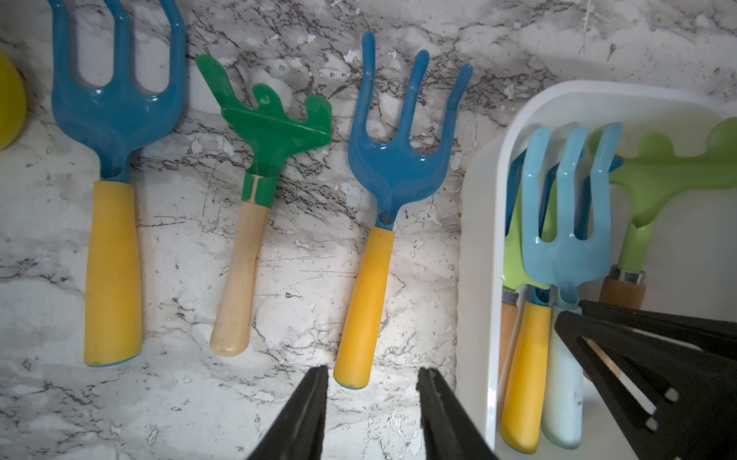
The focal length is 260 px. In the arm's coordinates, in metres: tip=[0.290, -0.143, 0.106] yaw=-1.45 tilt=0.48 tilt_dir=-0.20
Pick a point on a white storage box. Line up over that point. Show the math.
White storage box: pixel (638, 102)
Spot straight below the gripper: (352, 311)
Error right in the picture ≈ 0.155 m
Error up in the picture ≈ 0.117 m
Picture right, in the arm's axes = (cos(yaw), sin(yaw)) = (cos(-1.45), sin(-1.45)) = (0.121, -0.993)
Picture up, in the arm's axes = (-sin(yaw), cos(yaw)) = (0.993, 0.121)
Move = error right × picture right + error up × picture up = 0.155 × (0.121, -0.993) + 0.117 × (0.993, 0.121) = (0.135, -0.140) m
Goal = tip + move = (0.290, -0.143) + (0.135, -0.140) = (0.425, -0.283) m
Distance to move = √(0.135² + (-0.140)²) = 0.194 m
Lined up before the move (within 0.02 m)? 0.194 ≥ 0.02, so no
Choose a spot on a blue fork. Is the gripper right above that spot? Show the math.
Blue fork: pixel (403, 176)
Spot straight below the gripper: (352, 311)
Error right in the picture ≈ 0.037 m
Error up in the picture ≈ 0.086 m
Picture right, in the arm's axes = (cos(yaw), sin(yaw)) = (cos(-1.45), sin(-1.45)) = (0.121, -0.993)
Picture up, in the arm's axes = (-sin(yaw), cos(yaw)) = (0.993, 0.121)
Move = error right × picture right + error up × picture up = 0.037 × (0.121, -0.993) + 0.086 × (0.993, 0.121) = (0.090, -0.026) m
Goal = tip + move = (0.290, -0.143) + (0.090, -0.026) = (0.380, -0.169) m
Distance to move = √(0.090² + (-0.026)²) = 0.094 m
Lined up (within 0.02 m)? 0.094 ≥ 0.02, so no
